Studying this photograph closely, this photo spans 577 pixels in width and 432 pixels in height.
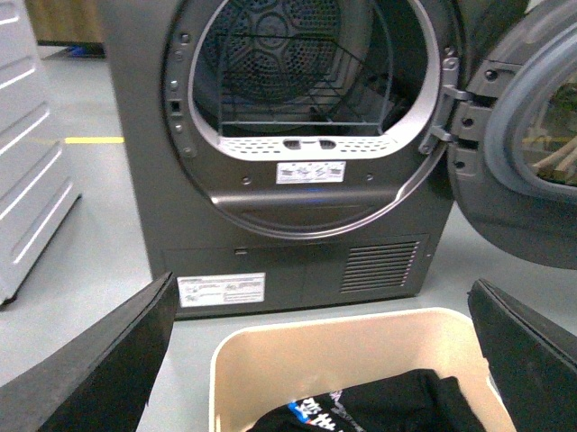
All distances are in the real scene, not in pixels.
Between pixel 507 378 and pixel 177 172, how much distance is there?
21.64 inches

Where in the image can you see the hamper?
(237,354)

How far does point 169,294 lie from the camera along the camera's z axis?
3.68 inches

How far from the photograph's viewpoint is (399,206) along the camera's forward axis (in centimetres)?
67.6

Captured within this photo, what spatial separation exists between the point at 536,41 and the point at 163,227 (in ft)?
2.024

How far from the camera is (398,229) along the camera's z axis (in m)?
0.702

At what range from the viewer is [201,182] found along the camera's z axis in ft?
1.926

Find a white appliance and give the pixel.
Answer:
(27,163)

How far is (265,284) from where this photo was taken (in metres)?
0.711

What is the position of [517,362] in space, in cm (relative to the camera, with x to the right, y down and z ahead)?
(5.2, 3.2, 8.1)

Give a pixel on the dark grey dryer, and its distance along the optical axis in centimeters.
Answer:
[297, 251], 68.8 centimeters

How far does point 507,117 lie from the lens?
515 mm

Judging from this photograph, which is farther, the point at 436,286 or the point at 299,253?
the point at 436,286

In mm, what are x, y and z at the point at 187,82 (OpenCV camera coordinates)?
(-141, -196, 504)

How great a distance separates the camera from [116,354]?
7.1 cm

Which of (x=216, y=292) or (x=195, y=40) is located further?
(x=216, y=292)

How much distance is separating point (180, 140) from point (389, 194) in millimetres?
375

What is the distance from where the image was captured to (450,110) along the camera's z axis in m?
0.584

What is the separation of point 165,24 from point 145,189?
0.244 meters

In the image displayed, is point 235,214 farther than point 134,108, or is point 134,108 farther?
point 235,214
